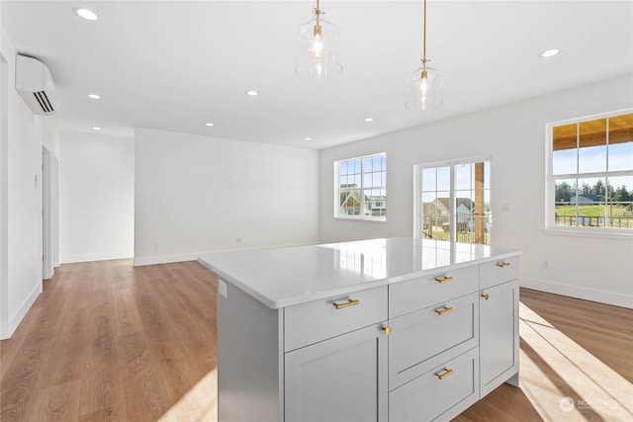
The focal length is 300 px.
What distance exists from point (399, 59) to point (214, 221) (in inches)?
196

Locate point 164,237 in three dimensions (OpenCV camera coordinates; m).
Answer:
(-3.01, 0.53, 5.95)

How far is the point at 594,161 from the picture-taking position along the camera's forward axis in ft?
12.0

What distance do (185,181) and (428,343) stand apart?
231 inches

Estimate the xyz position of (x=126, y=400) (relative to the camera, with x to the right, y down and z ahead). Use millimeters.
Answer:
(-1133, 1130, 1785)

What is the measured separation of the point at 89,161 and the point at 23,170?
3455mm

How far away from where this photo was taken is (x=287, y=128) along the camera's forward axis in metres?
5.81

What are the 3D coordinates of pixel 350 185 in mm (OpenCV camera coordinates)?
(831, -626, 7309)

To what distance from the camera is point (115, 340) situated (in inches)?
102

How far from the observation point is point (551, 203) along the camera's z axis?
3.99m

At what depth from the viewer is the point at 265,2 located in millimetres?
2164

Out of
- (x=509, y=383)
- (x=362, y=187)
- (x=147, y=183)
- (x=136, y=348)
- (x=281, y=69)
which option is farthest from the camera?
(x=362, y=187)

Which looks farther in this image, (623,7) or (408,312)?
(623,7)

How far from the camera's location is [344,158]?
23.8 feet

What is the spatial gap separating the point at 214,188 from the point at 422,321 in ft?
19.4

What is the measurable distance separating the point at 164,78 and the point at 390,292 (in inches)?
140

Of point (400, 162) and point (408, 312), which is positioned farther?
point (400, 162)

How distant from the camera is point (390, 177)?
6141 millimetres

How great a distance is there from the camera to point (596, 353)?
2.32 m

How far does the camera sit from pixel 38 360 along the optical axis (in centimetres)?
224

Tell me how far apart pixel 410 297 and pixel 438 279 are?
20cm

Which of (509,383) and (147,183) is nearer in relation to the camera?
(509,383)

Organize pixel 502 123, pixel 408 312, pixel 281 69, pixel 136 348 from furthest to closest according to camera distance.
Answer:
pixel 502 123 → pixel 281 69 → pixel 136 348 → pixel 408 312
